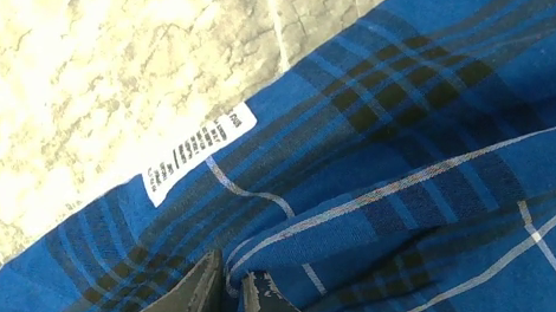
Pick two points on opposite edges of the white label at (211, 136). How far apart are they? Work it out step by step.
True span ≈ 5.2 cm
Edges: (147, 190), (248, 107)
Apparent span = √((248 - 147)² + (190 - 107)²) = 131 px
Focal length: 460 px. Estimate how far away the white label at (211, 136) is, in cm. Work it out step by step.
Depth = focal length · true span / apparent span = 460 · 5.2 / 131 = 18.3 cm
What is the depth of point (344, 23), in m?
0.20
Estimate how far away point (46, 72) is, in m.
0.21
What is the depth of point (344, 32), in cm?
17.9
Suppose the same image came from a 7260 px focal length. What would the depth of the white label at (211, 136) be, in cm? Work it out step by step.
Depth = focal length · true span / apparent span = 7260 · 5.2 / 131 = 288.2 cm
